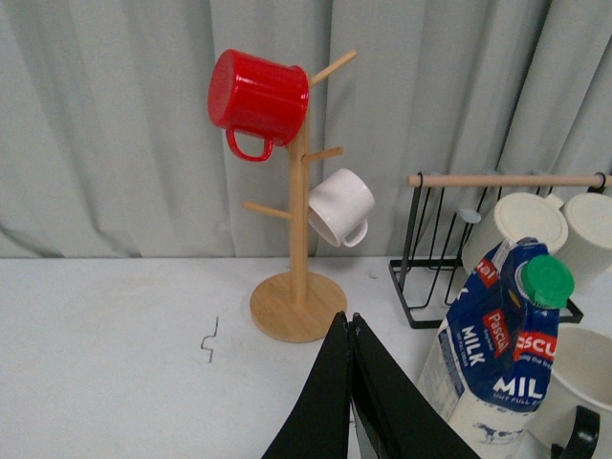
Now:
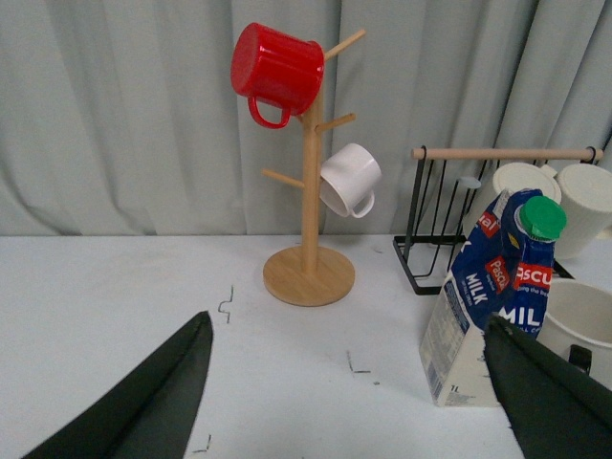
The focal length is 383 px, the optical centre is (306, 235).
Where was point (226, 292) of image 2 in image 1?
[210, 325]
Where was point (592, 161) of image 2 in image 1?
[602, 188]
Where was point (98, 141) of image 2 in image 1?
[75, 164]
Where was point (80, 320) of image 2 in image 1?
[54, 358]
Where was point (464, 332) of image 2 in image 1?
[458, 395]
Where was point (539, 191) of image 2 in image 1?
[543, 246]
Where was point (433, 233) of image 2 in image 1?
[432, 256]
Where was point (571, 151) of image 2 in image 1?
[578, 178]
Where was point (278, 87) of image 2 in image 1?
[258, 119]
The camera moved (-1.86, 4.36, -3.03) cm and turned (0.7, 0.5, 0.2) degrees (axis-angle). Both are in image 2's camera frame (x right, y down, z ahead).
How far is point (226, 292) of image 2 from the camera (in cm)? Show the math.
Match in image 1: (210, 325)
Lens distortion: small
Without the rotation = (210, 325) rotated by (-0.7, -0.5, -0.2) degrees = (206, 331)
Shift in y = 331 - 292 = 39 px
Pixels from centre = 331 - 235 = 96 px
Depth = (focal length · move down - pixels from centre · move ahead) / shift = (383 · 4.36 - 96 · (-3.03)) / 39 = (1669.88 - (-290.88)) / 39 = 1960.76 / 39 = 50.3 cm
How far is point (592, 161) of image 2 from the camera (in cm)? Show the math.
Match in image 1: (602, 188)
Lens distortion: small
Without the rotation = (602, 188) rotated by (-0.7, -0.5, -0.2) degrees = (596, 192)
Shift in y = 192 - 161 = 31 px
Pixels from centre = 192 - 235 = -43 px
Depth = (focal length · move down - pixels from centre · move ahead) / shift = (383 · 4.36 - (-43) · (-3.03)) / 31 = (1669.88 - 130.29) / 31 = 1539.59 / 31 = 49.7 cm
